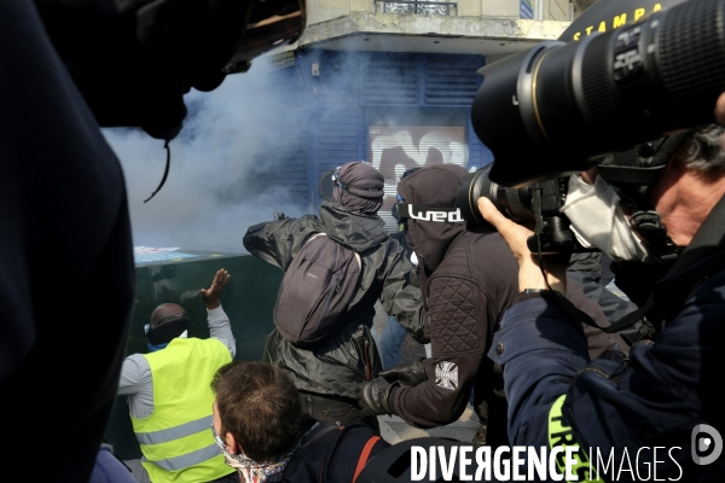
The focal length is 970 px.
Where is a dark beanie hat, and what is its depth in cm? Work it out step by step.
Location: (359, 188)
Edge pixels: (343, 164), (376, 213)
Apparent size = √((376 - 343)² + (213 - 164)²) = 59 px
True size ≈ 23.8 cm
Distance = focal length · true size / apparent size = 970 · 23.8 / 59 = 391.3 cm
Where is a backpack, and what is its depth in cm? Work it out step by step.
Location: (317, 290)
Edge pixels: (291, 342), (338, 243)
Apparent size = √((338 - 291)² + (342 - 243)²) = 110 px
True size ≈ 40.3 cm
Distance = focal length · true size / apparent size = 970 · 40.3 / 110 = 355.4 cm
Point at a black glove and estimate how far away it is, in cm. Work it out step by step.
Location: (406, 373)
Edge pixels: (378, 374), (425, 373)
Apparent size = √((425 - 378)² + (374 - 373)²) = 47 px
True size ≈ 15.5 cm
Distance = focal length · true size / apparent size = 970 · 15.5 / 47 = 319.9 cm
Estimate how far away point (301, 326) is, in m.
3.522
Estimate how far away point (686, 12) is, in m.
1.853
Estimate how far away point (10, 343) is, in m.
1.572
